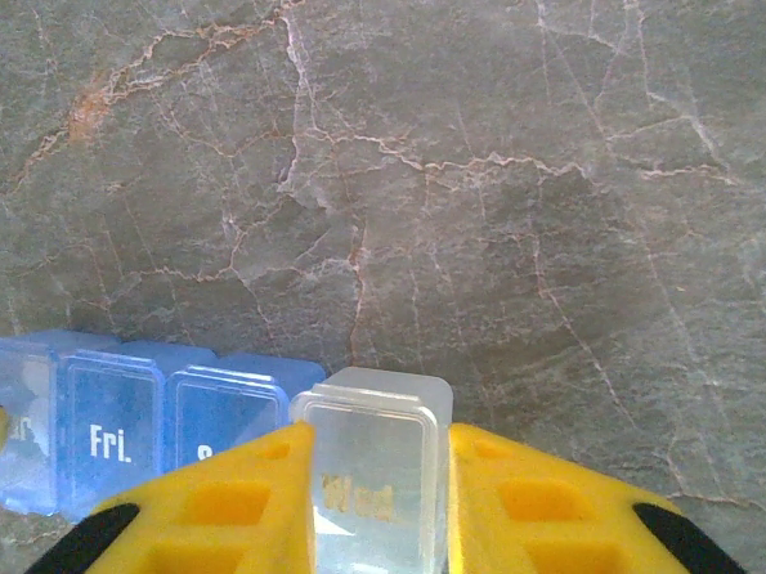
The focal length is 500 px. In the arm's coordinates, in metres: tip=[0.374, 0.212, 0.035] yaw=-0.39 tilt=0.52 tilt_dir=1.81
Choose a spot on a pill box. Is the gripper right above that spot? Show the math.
Pill box: pixel (383, 422)
Where the gripper would land: (385, 450)
Gap right in the image ≈ 0.000 m
Gap up in the image ≈ 0.007 m
Image right, in the arm's axes = (cos(yaw), sin(yaw)) = (cos(-0.39), sin(-0.39)) = (0.925, -0.380)
Image up, in the arm's axes = (-sin(yaw), cos(yaw)) = (0.380, 0.925)
Move = gap right × image right + gap up × image up = 0.000 × (0.925, -0.380) + 0.007 × (0.380, 0.925) = (0.003, 0.006) m
Target = tip + move = (0.374, 0.212) + (0.003, 0.006) = (0.377, 0.218) m
Distance to move = √(0.003² + 0.006²) = 0.007 m
Lined up (within 0.02 m)? 0.007 < 0.02, so yes
